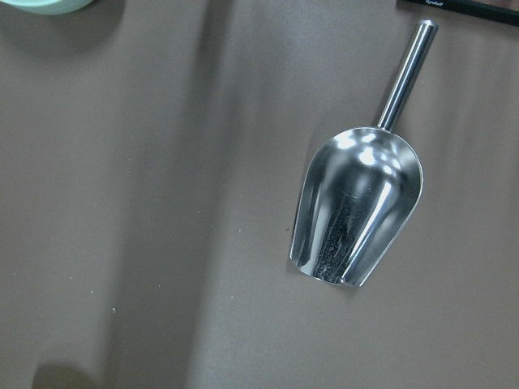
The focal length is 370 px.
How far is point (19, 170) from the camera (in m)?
0.359
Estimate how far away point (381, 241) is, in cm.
33.2
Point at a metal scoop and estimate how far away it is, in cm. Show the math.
Pixel: (362, 181)
Edges: (344, 131), (422, 181)
Apparent size = sqrt((422 - 344)**2 + (181 - 131)**2) = 93 px
Actual size ~ 7.8 cm
Depth = focal length * actual size / apparent size = 370 * 7.8 / 93 = 31.0 cm
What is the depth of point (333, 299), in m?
0.358
